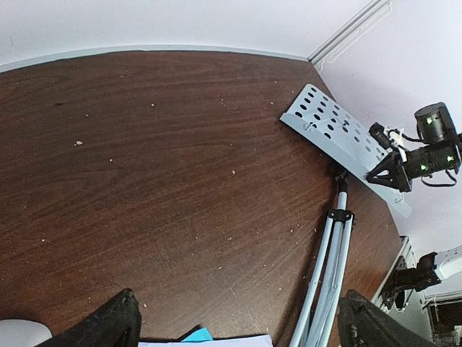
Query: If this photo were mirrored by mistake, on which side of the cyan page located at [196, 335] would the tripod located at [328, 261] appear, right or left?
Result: Left.
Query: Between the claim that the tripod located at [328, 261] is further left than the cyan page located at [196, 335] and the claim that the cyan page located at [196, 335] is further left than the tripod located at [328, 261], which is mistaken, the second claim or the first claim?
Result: The first claim.
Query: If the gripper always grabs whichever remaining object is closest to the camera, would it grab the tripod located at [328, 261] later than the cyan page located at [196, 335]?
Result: Yes.
